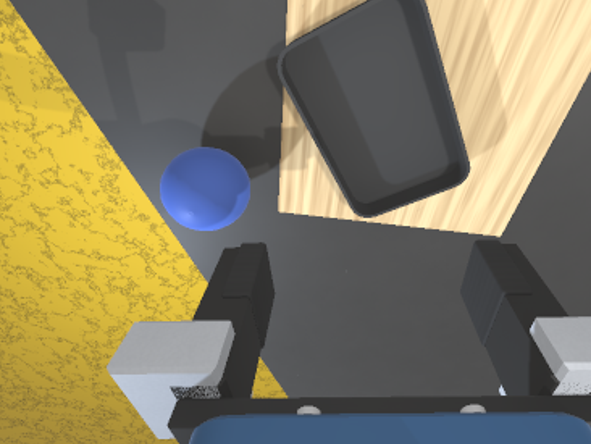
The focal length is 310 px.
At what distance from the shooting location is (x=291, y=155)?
268 mm

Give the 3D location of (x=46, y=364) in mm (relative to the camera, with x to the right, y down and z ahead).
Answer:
(-1415, 806, 2146)

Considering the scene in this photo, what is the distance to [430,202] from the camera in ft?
0.914

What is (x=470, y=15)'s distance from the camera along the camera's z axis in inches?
7.31

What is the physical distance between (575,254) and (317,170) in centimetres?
29.1

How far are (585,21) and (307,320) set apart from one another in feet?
1.278

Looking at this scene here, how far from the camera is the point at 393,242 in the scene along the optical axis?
0.317 m

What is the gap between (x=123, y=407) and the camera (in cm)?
243.2

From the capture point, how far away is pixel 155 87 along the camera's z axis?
25.1 cm

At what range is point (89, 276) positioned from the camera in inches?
63.85

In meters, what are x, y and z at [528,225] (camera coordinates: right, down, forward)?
(0.235, 0.002, 0.283)

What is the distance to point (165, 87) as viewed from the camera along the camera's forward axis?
0.820ft
